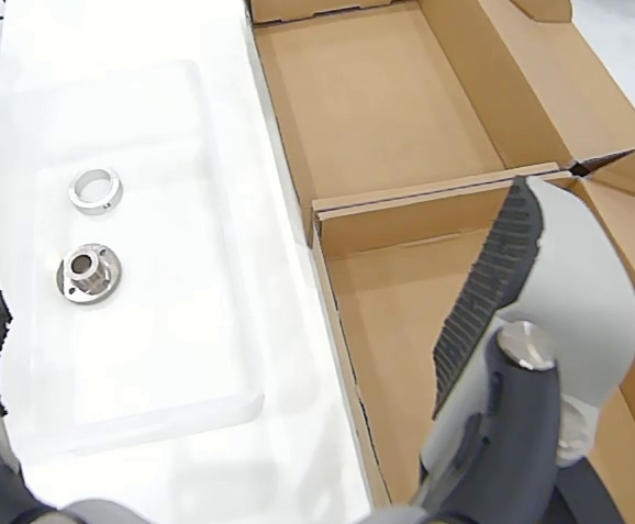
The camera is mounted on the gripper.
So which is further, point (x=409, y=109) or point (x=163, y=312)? Point (x=409, y=109), it's more distant.
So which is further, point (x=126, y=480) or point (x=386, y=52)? Point (x=386, y=52), it's more distant.
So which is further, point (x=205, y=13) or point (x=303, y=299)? Point (x=205, y=13), it's more distant.
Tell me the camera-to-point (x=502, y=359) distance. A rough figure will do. Estimated at 80 millimetres.
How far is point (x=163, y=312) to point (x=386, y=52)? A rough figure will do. Approximately 369 millimetres.
